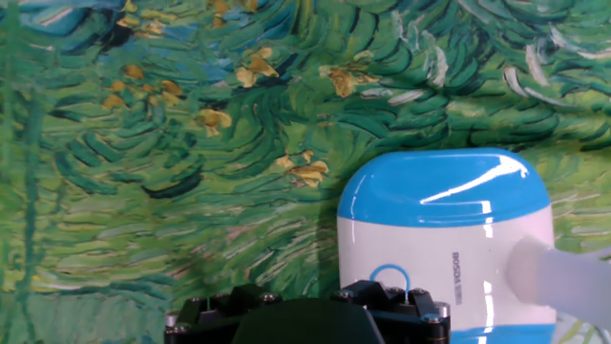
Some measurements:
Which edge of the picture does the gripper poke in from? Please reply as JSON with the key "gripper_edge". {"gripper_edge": "bottom"}
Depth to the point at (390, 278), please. approx. 0.288 m
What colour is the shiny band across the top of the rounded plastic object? The shiny top band is bright blue.
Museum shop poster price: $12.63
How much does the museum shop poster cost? $12.63
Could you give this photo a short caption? A glossy, rounded plastic object rests on a surface printed with swirling, painterly brushstrokes.
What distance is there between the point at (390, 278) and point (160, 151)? approx. 0.175 m
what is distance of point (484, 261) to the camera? approx. 0.295 m
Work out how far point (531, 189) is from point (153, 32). approx. 0.285 m
